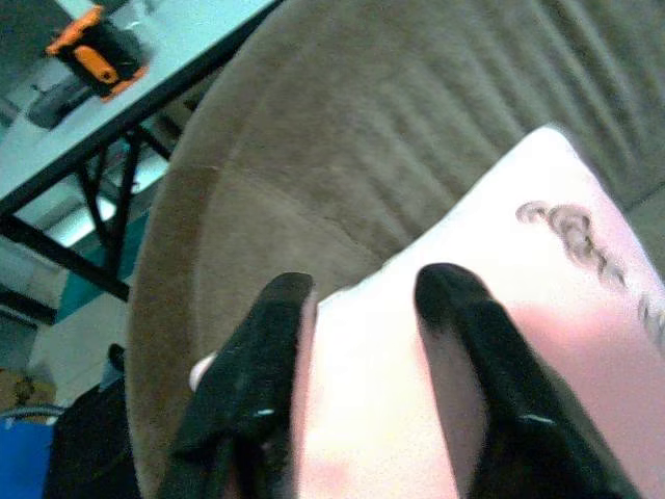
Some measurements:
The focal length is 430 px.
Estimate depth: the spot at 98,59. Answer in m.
0.545 metres
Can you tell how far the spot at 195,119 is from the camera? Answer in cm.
40.1 centimetres
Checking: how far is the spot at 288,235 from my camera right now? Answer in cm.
36.8 centimetres
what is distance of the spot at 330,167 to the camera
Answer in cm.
38.1 centimetres
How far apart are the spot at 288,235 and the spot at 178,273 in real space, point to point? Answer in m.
0.097 metres
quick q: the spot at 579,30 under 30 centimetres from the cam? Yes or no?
No
